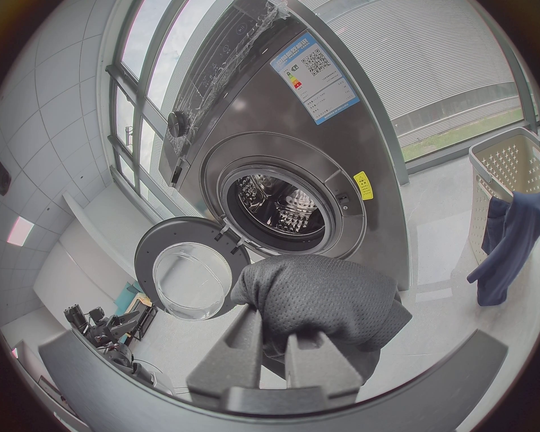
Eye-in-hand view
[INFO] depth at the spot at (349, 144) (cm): 18.0
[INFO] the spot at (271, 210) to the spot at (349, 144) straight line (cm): 54.5
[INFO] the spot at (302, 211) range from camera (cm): 70.7
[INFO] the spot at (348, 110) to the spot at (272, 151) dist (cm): 14.1
